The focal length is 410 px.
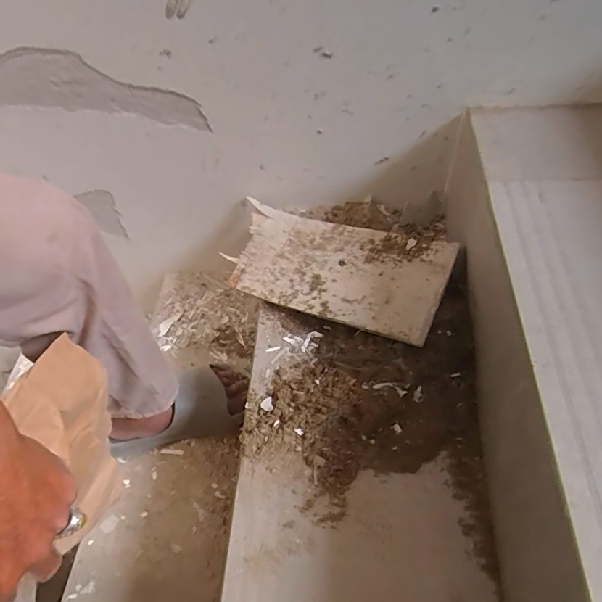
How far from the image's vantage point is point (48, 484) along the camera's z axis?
10.99 inches

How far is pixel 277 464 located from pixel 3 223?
0.361 metres

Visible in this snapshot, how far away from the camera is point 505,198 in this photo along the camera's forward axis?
0.443 metres

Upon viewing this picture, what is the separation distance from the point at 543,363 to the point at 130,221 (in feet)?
2.126

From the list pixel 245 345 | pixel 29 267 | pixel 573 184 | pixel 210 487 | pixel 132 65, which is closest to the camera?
pixel 29 267

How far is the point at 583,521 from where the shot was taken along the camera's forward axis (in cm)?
27.7

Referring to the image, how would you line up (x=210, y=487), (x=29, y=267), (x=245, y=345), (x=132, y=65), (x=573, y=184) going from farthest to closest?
1. (x=245, y=345)
2. (x=210, y=487)
3. (x=132, y=65)
4. (x=573, y=184)
5. (x=29, y=267)

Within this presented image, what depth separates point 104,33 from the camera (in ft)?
1.530

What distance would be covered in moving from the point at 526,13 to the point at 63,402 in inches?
21.46

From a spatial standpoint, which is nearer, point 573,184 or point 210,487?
point 573,184

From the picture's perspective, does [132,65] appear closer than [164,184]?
Yes

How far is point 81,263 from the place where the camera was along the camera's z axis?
340mm

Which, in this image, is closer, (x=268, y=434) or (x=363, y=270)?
(x=268, y=434)

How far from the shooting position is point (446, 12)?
16.80 inches

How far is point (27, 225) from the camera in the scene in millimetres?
293

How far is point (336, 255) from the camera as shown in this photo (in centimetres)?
58.2

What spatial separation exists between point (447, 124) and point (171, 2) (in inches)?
13.91

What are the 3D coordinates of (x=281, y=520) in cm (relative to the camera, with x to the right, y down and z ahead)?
(-2.2, 24.2, 45.4)

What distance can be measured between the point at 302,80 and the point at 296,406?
1.309 ft

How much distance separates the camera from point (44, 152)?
2.063 ft

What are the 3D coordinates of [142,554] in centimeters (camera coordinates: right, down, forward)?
(-23.5, 37.6, 61.0)

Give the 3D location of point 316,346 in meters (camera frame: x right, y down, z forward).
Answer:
(0.021, 0.062, 0.560)

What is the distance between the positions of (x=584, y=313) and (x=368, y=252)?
0.883 feet
